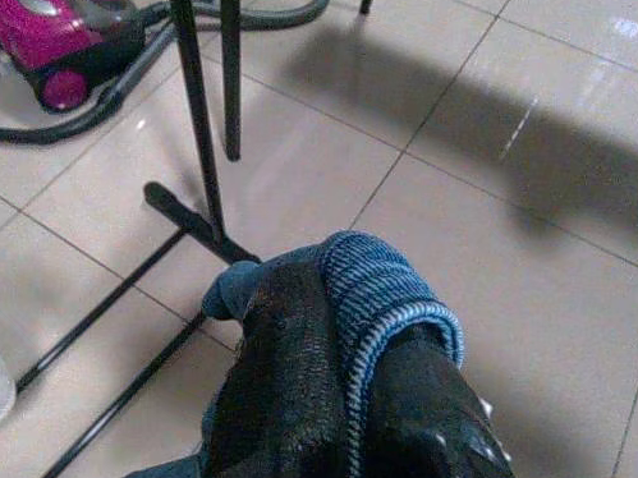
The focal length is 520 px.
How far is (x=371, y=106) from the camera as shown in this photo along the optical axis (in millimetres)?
1126

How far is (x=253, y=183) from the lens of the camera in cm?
100.9

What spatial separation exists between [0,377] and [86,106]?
58.9 cm

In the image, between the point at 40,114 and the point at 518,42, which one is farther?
the point at 518,42

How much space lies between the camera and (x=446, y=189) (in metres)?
1.037

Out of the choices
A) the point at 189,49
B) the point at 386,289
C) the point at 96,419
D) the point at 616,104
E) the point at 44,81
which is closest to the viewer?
the point at 386,289

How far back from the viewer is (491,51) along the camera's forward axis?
1.232m

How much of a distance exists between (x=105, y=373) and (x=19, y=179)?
0.431 meters

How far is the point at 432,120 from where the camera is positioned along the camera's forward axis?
3.677 feet

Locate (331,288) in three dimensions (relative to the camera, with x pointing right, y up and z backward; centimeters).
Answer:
(0.2, -0.7, -7.6)

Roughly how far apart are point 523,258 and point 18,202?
0.940m

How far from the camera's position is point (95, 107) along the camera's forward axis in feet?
3.328

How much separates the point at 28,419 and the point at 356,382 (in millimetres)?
870

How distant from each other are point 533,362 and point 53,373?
0.783m

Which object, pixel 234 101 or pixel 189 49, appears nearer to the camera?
pixel 189 49

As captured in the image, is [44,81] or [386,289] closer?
[386,289]

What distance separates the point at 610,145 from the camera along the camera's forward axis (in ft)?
3.677

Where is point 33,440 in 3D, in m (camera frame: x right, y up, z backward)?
(-0.427, -0.302, -0.752)

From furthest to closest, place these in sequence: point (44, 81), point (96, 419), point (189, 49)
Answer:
point (44, 81) → point (96, 419) → point (189, 49)

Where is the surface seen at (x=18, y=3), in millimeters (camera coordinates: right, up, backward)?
(-550, 432, -927)

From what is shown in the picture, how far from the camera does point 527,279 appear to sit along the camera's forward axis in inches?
37.72

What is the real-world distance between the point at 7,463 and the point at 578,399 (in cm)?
89.0

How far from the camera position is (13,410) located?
2.527 ft
